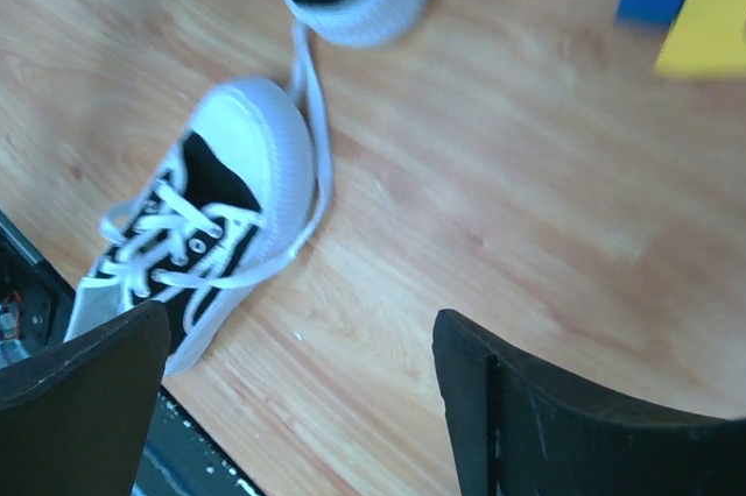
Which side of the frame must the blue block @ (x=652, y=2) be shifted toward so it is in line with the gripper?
Left.
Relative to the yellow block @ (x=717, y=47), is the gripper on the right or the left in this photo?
Left.
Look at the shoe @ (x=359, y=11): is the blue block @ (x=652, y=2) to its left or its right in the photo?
Right.
